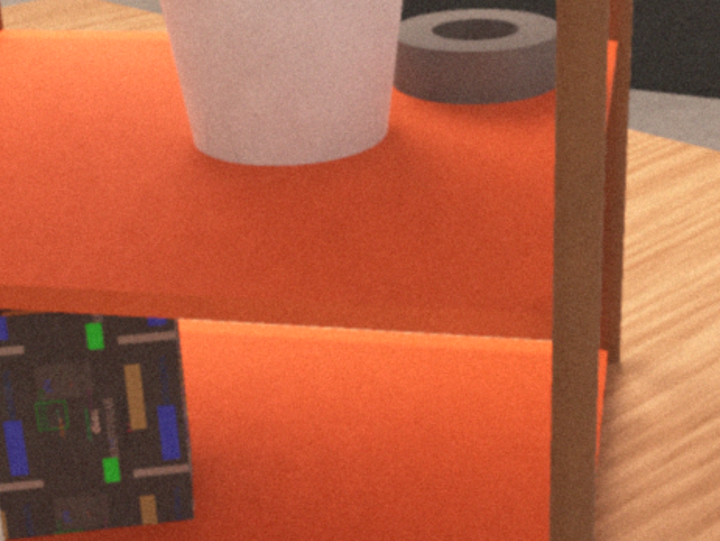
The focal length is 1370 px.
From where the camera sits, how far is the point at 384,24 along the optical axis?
421 mm

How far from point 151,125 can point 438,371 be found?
0.610 feet

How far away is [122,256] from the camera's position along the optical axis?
1.198ft

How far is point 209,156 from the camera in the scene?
0.44 meters

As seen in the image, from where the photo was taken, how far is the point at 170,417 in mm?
478

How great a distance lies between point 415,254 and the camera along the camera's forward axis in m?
0.36

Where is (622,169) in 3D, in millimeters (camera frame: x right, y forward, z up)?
(109, 569, 42)

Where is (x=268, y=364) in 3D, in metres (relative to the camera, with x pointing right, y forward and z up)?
(-0.040, 0.604, -0.041)

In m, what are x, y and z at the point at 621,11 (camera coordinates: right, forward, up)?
(0.103, 0.541, 0.102)

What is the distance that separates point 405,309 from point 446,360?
273mm

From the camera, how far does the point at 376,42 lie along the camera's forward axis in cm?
42.0

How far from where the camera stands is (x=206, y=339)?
62.9 centimetres

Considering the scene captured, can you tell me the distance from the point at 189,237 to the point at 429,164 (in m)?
0.09

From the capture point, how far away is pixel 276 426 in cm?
55.5

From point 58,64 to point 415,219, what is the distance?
0.23 meters

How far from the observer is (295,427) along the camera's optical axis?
0.55 metres
